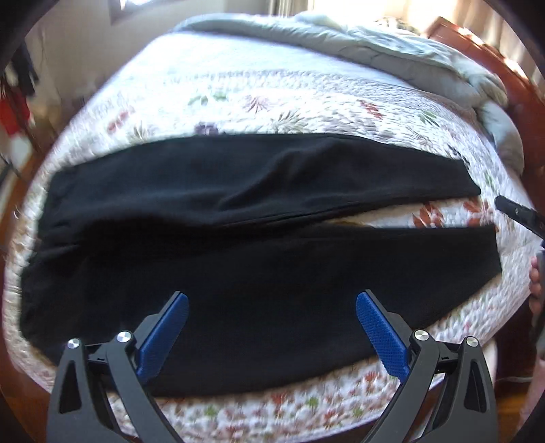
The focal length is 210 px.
The floral quilt at x=273, y=92 lies at roughly 41.6 centimetres from the camera.
In camera coordinates, the black pants at x=238, y=273 has a depth of 21.0 centimetres.
Between the point at x=162, y=391 and the point at x=413, y=82, the lens is nearest to the point at x=162, y=391.
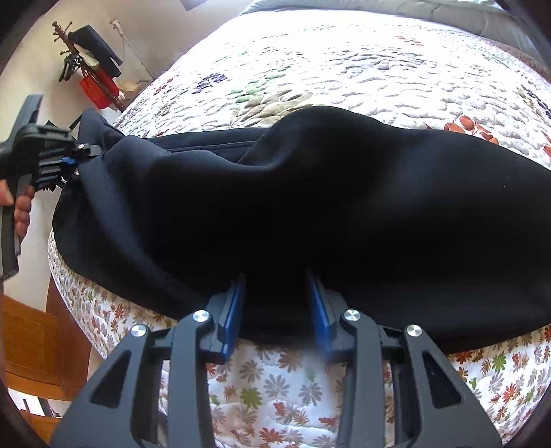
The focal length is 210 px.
The point at x=186, y=188 lies at roughly 10.2 centimetres from the camera.
In camera coordinates, the point at x=367, y=306 has a depth of 9.3 centimetres.
Between the point at x=139, y=332 and the pants at x=344, y=199, the lens is nearest to the point at x=139, y=332.
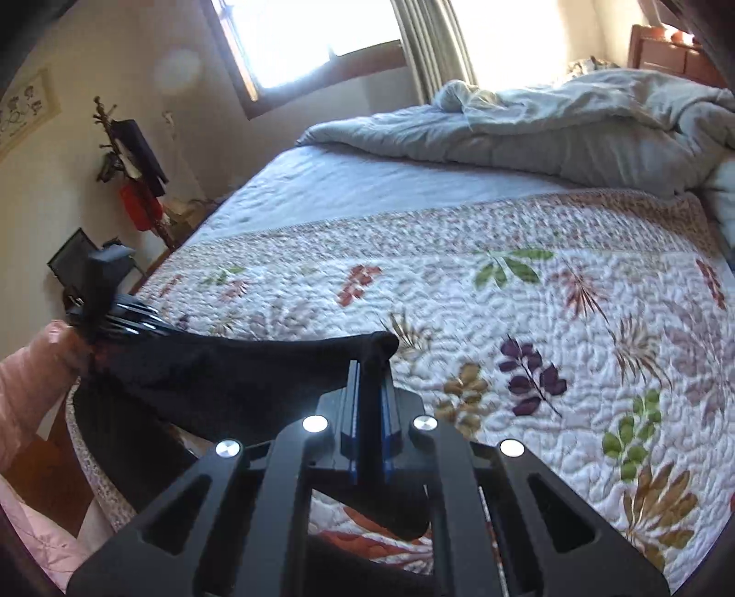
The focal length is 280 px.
The point at x=203, y=199 lies at roughly 234.3 centimetres from the camera.
In camera coordinates, the rumpled grey duvet at x=551, y=133 has a depth of 41.7 centimetres.
Between the point at x=472, y=83 and the point at x=405, y=436, the lens is nearest to the point at x=405, y=436.
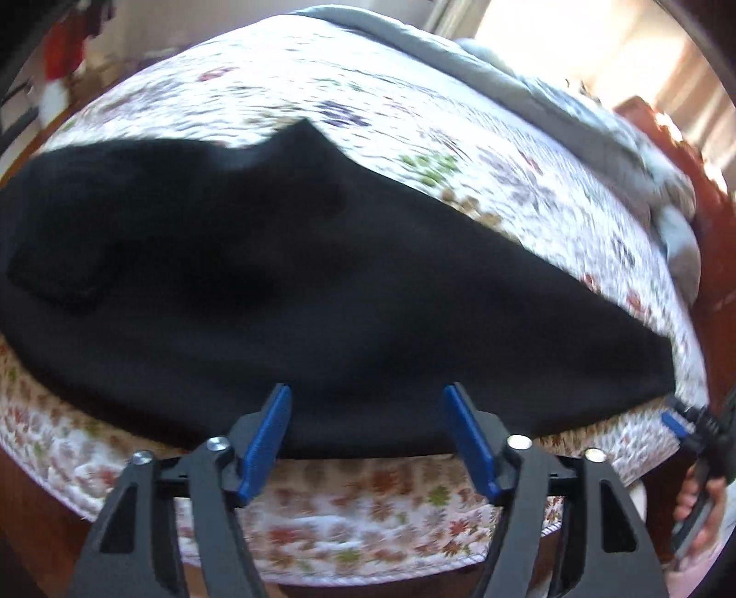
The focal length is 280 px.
The point at x=212, y=198 lies at roughly 14.0 centimetres from the camera.
In camera coordinates, the black pants at x=285, y=295 has a depth of 15.1 centimetres.
Between the point at x=400, y=481 and the point at x=466, y=197, the lens is nearest to the point at x=400, y=481.
